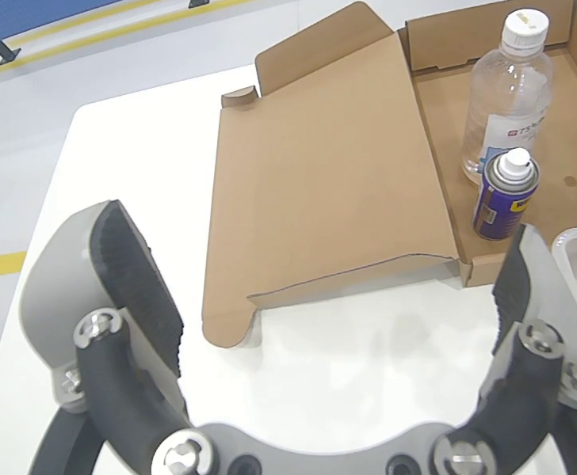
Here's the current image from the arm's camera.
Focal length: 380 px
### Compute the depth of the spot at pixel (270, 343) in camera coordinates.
15.5in.

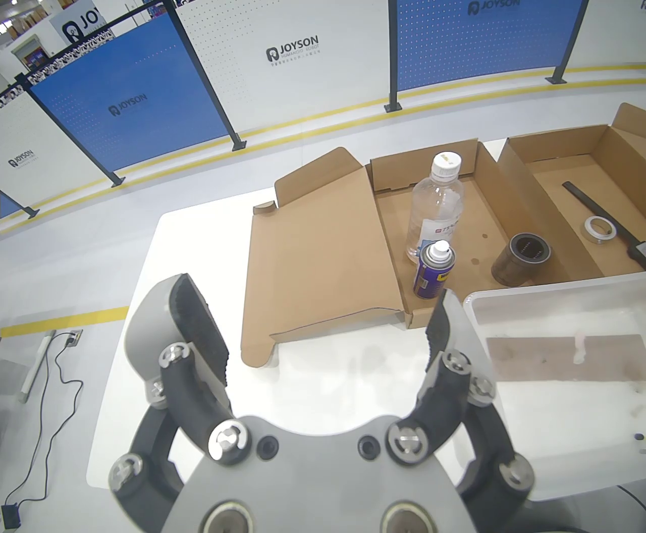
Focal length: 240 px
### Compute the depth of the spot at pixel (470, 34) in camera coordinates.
65.6in.

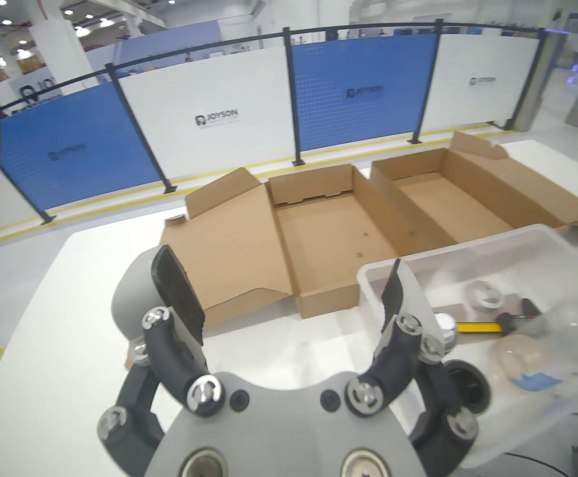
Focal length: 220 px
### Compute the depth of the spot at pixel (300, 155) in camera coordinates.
96.0in.

